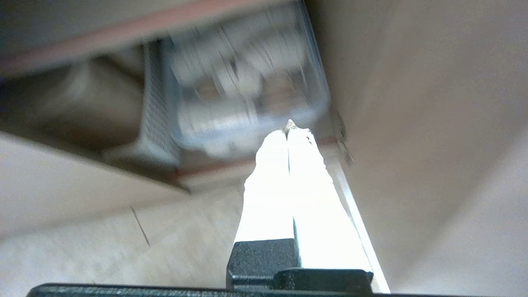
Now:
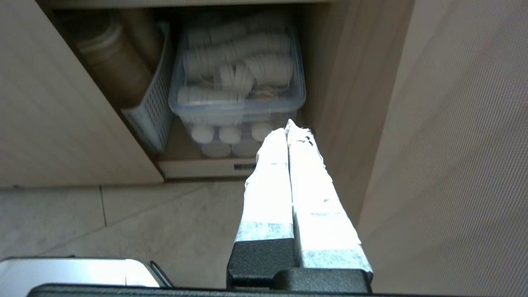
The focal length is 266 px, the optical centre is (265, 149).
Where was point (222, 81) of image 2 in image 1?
[223, 86]
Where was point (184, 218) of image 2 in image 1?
[220, 225]
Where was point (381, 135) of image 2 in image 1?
[456, 219]
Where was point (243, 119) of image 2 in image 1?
[259, 132]
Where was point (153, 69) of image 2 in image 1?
[140, 84]
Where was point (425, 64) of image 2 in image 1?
out of view
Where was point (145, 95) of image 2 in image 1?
[143, 124]
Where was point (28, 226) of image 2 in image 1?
[81, 255]
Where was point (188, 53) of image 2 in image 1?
[174, 56]
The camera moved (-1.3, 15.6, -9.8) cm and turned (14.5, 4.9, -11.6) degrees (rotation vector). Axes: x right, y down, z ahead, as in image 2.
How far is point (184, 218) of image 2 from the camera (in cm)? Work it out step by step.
In image 1: (220, 225)
Lens distortion: small
With the camera's turn undone = (220, 225) rotated by (-14.5, -4.9, 11.6) degrees = (166, 292)
Parallax in y = 292 − 218 = 74 px
Pixels from centre = 292 − 149 = 143 px
Depth = (focal length × move down − pixels from centre × move ahead) / parallax = (266 × 15.6 − 143 × (-9.8)) / 74 = (4149.6 − (-1401.4)) / 74 = 5551 / 74 = 75.0 cm
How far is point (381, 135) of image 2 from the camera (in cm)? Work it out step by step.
In image 1: (456, 219)
Lens distortion: small
With the camera's turn undone = (456, 219) rotated by (-14.5, -4.9, 11.6) degrees = (419, 330)
Parallax in y = 330 − 135 = 195 px
Pixels from centre = 330 − 149 = 181 px
Depth = (focal length × move down − pixels from centre × move ahead) / parallax = (266 × 15.6 − 181 × (-9.8)) / 195 = (4149.6 − (-1773.8)) / 195 = 5923.4 / 195 = 30.4 cm
